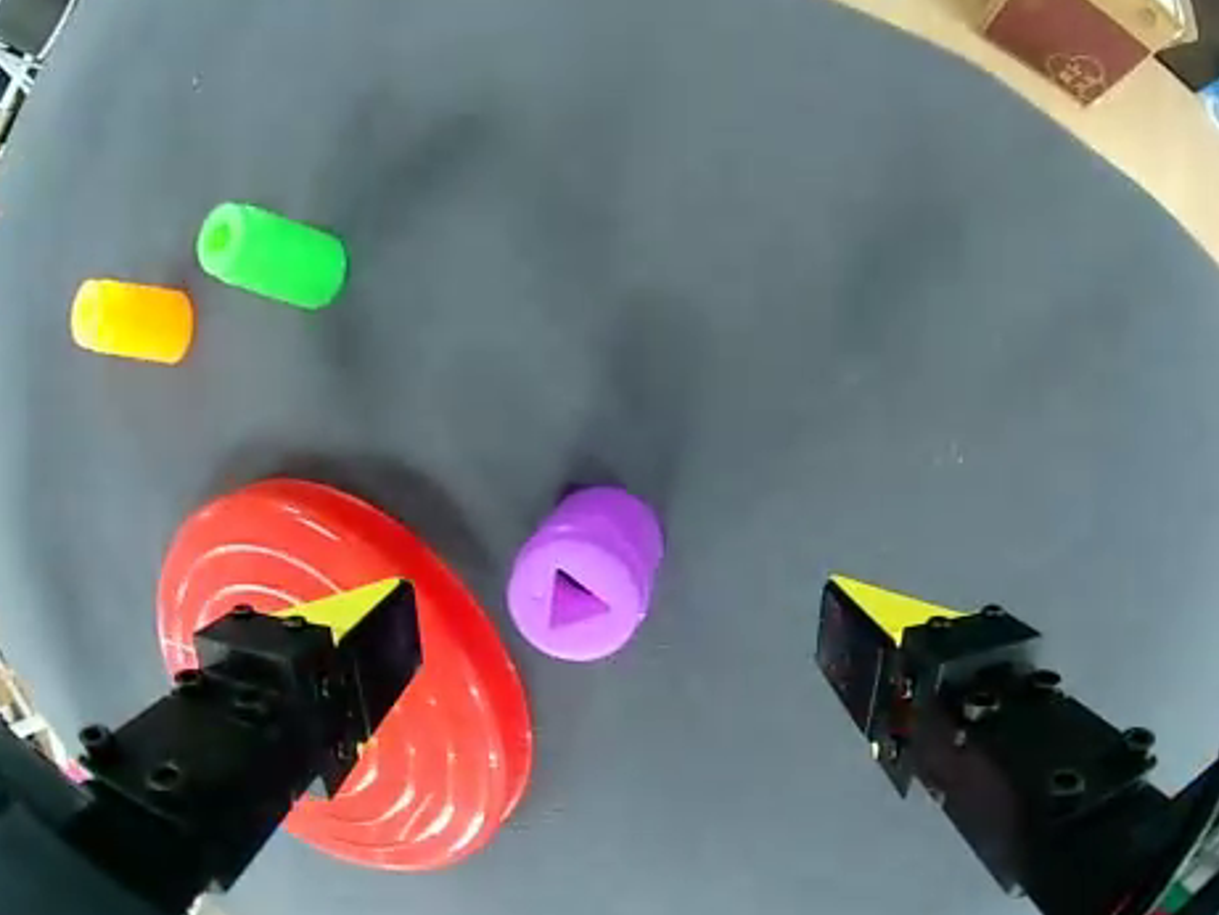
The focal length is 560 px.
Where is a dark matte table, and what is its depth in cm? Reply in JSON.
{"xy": [881, 173], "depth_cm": 16.1}
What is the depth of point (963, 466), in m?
0.158
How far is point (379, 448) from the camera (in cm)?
17.7
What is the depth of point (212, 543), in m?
0.159
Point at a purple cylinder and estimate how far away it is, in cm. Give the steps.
Location: (585, 575)
Opposite edges: (526, 543), (649, 604)
Span in the image = √((649 - 526)² + (604 - 543)²) = 137 px
Real span ≈ 3.2 cm
Distance = focal length × real span / span in the image = 560 × 3.2 / 137 = 13.1 cm
